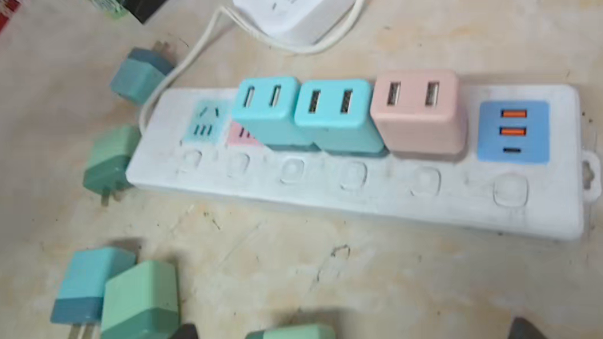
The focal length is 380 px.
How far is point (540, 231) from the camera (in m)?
0.175
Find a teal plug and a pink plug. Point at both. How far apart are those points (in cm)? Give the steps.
Teal plug: pixel (145, 68), depth ≈ 35.3 cm
Pink plug: pixel (419, 116), depth ≈ 17.1 cm
Difference in the image plane ≈ 22.3 cm
Depth difference = 35.3 - 17.1 = 18.2 cm
Distance = sqrt(difference in the image plane^2 + depth difference^2) = sqrt(22.3^2 + 18.2^2) = 28.8 cm
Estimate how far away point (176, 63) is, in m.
0.385
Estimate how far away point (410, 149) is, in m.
0.198
